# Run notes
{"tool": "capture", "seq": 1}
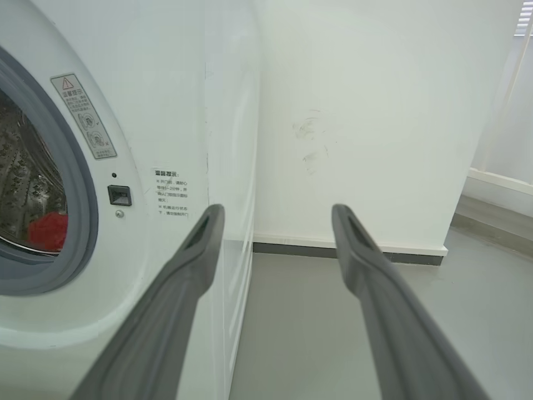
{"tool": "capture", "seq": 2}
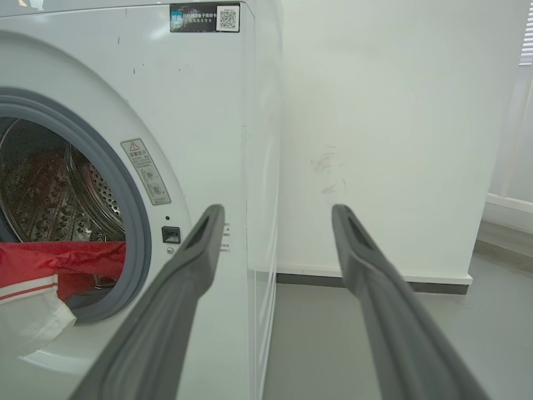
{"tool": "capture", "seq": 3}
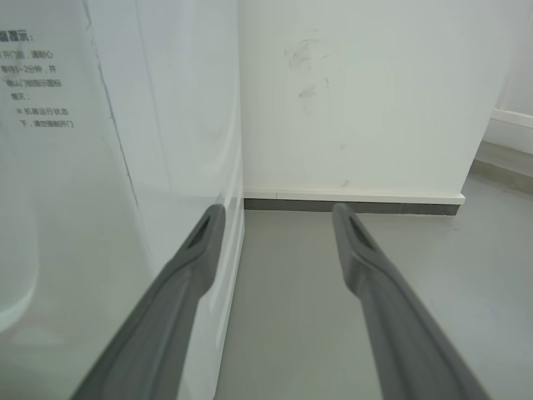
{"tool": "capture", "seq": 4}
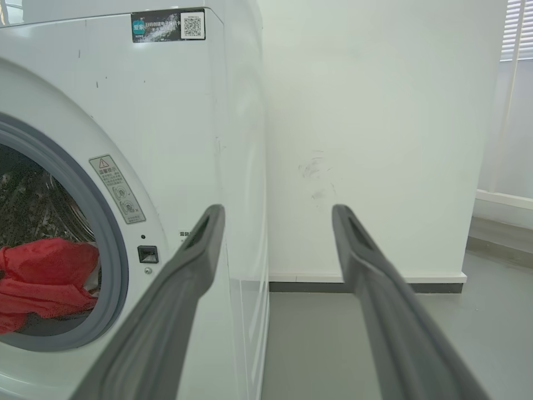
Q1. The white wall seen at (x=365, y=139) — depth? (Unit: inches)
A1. 33.3

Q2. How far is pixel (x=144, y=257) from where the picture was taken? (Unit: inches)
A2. 13.0

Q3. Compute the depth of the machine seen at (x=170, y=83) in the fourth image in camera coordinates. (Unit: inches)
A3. 9.8

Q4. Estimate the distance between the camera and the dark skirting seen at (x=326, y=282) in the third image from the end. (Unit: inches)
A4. 40.4

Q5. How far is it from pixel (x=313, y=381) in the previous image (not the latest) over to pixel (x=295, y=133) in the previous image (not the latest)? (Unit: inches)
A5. 23.4

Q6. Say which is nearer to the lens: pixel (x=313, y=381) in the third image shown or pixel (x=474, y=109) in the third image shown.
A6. pixel (x=313, y=381) in the third image shown

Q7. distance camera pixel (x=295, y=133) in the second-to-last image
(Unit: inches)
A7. 30.9

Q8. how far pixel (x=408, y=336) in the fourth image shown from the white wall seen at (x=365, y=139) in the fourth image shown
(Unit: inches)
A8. 33.9

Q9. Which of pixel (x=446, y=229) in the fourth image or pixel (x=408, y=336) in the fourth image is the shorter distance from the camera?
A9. pixel (x=408, y=336) in the fourth image

